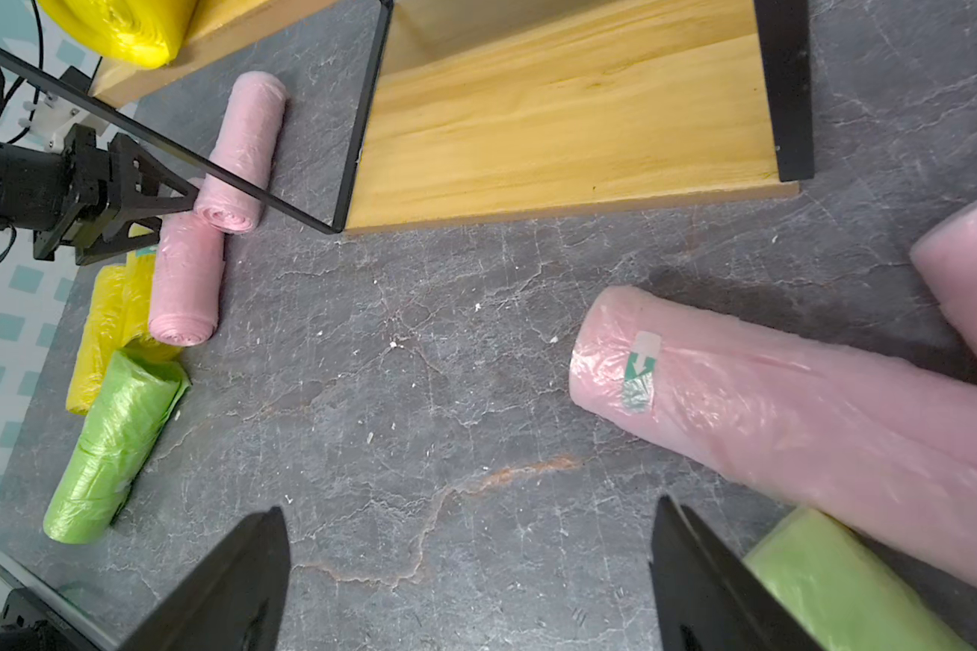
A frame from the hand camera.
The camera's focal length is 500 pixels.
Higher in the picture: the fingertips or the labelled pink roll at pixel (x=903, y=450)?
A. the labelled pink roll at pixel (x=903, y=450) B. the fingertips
A
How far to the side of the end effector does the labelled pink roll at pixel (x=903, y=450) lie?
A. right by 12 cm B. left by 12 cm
A
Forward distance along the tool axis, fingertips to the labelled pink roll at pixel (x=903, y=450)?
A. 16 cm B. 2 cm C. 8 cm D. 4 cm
D
